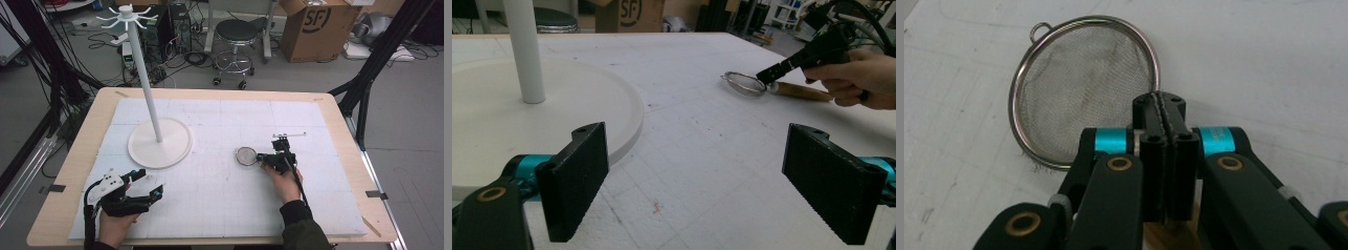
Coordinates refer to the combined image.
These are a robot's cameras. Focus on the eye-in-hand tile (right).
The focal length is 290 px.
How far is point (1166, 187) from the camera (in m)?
0.076
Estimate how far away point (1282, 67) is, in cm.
10.8
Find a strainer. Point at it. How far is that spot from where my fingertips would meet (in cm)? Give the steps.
Where the fingertips would meet: pixel (1148, 123), depth ≈ 11.2 cm
Strainer: pixel (1085, 88), depth ≈ 13.7 cm
Ahead = object depth - fingertip depth = 13.7 - 11.2 = 2.5 cm
Right of the fingertips ≈ -2.8 cm
Down from the fingertips ≈ -1.5 cm
Distance = √(ahead² + right² + down²) = √(2.5² + (-2.8)² + (-1.5)²) = 4.0 cm
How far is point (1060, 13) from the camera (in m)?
0.161
